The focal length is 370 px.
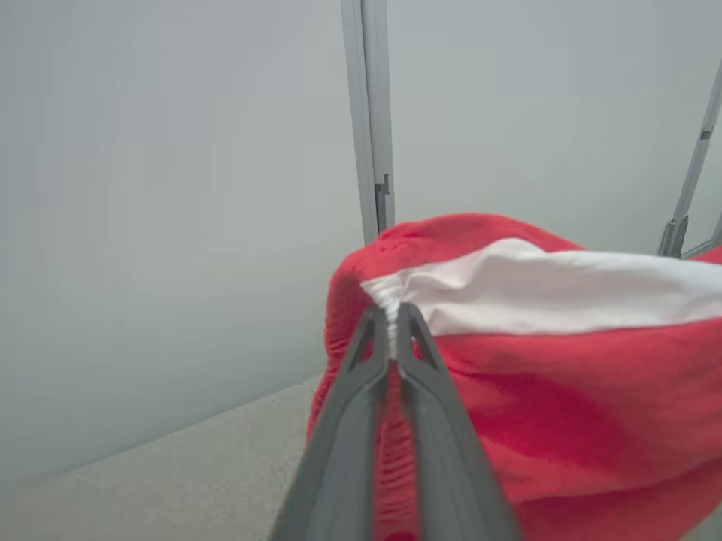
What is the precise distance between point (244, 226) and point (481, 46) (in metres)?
0.494

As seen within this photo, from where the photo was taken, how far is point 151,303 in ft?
1.861

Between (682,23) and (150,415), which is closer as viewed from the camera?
(150,415)

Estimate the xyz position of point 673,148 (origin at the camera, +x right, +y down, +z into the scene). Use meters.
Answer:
(0.870, -0.345, 0.935)

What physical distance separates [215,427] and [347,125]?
1.486 ft

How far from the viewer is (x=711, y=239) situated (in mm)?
954

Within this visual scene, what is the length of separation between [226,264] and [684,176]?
128.6 cm

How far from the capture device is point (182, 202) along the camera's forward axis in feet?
1.749

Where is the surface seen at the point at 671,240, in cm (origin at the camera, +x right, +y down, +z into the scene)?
(99.6, -9.8, 106.9)

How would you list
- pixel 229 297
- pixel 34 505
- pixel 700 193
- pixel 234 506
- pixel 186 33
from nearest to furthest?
pixel 234 506, pixel 34 505, pixel 186 33, pixel 229 297, pixel 700 193

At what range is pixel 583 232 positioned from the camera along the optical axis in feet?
3.031

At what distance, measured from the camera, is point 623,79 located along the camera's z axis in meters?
0.764

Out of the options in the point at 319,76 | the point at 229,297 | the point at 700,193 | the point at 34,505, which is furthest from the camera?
the point at 700,193

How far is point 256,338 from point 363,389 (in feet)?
2.040

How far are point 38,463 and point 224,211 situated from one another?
1.605 feet

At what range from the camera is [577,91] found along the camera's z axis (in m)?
0.730

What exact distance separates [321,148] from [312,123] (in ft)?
0.122

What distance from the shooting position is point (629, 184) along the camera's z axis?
921 millimetres

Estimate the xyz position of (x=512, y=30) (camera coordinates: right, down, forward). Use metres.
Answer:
(0.263, -0.419, 0.624)

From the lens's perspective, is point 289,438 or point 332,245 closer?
point 289,438

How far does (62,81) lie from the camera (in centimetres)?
43.6

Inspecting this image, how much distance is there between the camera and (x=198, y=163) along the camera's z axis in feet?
1.714

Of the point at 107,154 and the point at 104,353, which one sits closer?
the point at 107,154
